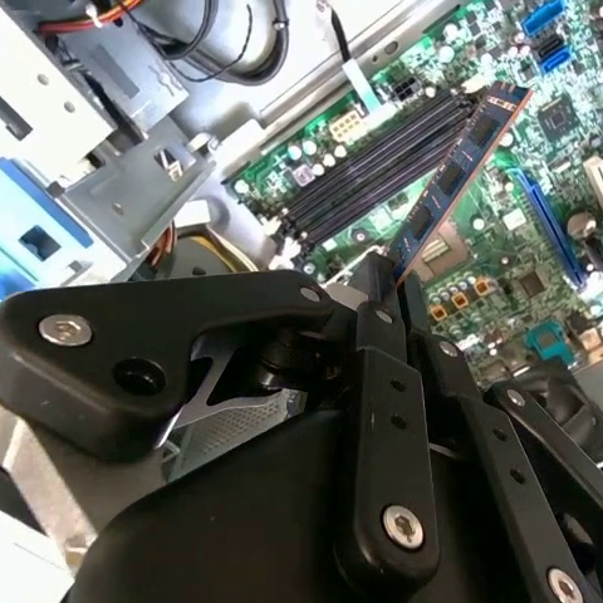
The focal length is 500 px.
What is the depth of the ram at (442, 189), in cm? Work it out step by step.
Real size ≈ 6.1 cm
Edge pixels: (394, 259), (515, 85)
Size in the image = √((515 - 394)² + (259 - 85)²) = 212 px
Depth = focal length × real size / size in the image = 500 × 6.1 / 212 = 14.4 cm
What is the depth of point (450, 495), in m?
0.08
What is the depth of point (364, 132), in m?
0.31
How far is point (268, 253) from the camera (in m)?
0.35
